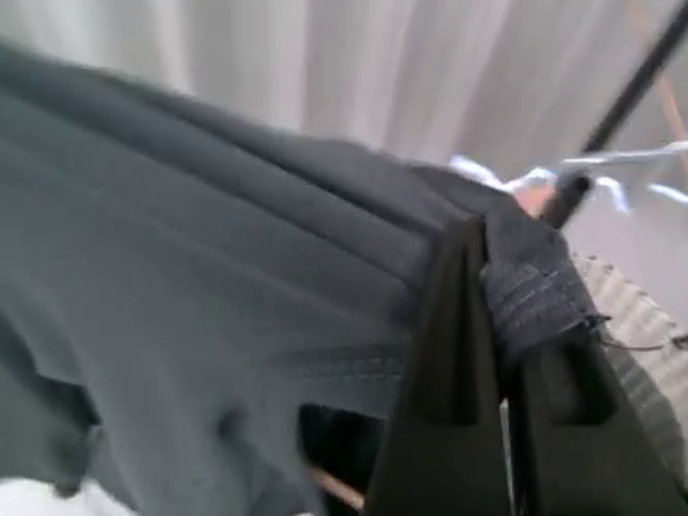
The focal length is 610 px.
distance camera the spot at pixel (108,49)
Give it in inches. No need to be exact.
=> 51in
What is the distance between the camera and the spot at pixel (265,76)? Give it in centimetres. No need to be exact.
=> 136cm
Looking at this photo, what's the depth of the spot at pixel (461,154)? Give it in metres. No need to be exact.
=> 1.52m
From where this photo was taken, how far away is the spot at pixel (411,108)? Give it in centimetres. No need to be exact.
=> 139cm
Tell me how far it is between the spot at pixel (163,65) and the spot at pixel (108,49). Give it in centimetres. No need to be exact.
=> 11cm
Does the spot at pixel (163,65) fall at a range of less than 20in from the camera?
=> no
